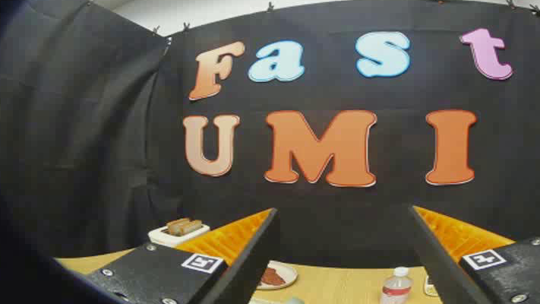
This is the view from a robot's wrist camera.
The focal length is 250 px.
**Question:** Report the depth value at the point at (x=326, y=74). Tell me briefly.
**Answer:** The depth of the point at (x=326, y=74) is 76.2 cm.

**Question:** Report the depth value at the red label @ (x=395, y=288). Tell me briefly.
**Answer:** The depth of the red label @ (x=395, y=288) is 39.0 cm.

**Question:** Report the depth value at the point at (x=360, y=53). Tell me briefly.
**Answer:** The depth of the point at (x=360, y=53) is 71.5 cm.

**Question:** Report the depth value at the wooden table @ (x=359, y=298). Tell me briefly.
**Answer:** The depth of the wooden table @ (x=359, y=298) is 53.8 cm.

